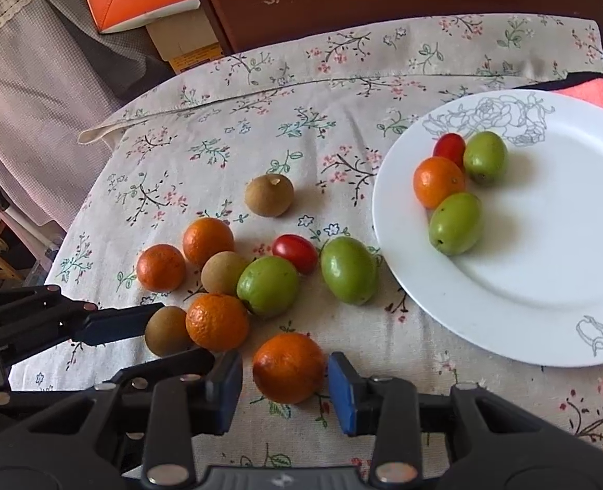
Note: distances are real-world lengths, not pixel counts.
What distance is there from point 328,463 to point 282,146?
221mm

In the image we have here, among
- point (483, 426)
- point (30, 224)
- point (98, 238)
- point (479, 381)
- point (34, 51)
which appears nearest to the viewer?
point (483, 426)

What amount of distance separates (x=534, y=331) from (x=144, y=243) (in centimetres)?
25.7

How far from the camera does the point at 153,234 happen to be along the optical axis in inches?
10.81

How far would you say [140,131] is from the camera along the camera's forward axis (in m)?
0.382

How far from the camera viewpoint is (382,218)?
0.695ft

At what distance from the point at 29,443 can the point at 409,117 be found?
0.964 feet

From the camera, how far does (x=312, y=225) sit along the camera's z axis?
237 millimetres

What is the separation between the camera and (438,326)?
17.4 cm

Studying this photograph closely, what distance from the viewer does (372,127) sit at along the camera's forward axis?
0.278 meters

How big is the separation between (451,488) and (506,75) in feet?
1.174

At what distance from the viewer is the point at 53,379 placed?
0.710ft

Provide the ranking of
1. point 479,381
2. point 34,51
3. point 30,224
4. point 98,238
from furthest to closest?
point 30,224, point 34,51, point 98,238, point 479,381

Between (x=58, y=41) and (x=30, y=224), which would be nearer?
(x=58, y=41)

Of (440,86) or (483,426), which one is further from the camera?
(440,86)

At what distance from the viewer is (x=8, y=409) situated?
4.32 inches

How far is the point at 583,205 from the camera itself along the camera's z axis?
18.0 centimetres

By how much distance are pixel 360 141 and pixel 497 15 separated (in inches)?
8.12

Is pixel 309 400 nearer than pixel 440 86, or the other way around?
pixel 309 400

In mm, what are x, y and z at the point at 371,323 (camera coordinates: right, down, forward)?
(35, 38, 186)

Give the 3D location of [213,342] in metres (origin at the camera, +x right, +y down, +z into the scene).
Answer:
(-0.042, 0.047, 0.180)

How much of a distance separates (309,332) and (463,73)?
10.68 inches

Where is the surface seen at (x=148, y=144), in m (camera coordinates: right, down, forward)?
(-0.153, -0.103, 0.361)
